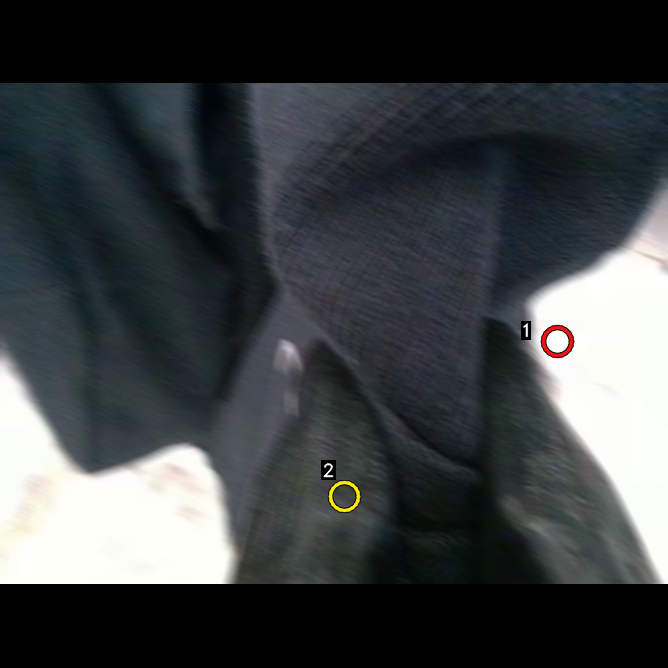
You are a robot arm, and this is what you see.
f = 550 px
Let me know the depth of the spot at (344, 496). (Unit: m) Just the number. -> 0.056
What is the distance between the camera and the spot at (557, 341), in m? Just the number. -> 0.731
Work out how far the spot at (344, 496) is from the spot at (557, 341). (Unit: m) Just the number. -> 0.742
